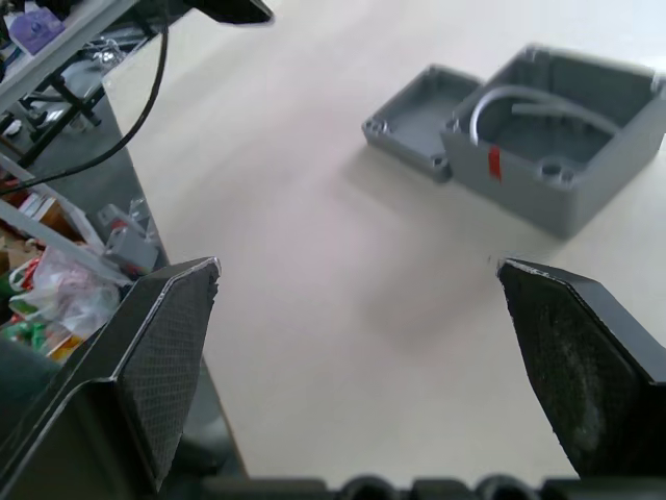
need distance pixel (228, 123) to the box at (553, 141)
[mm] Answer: Roughly 297 millimetres
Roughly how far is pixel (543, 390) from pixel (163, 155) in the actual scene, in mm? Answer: Roughly 427 millimetres
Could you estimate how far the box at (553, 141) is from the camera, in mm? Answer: Roughly 228 millimetres
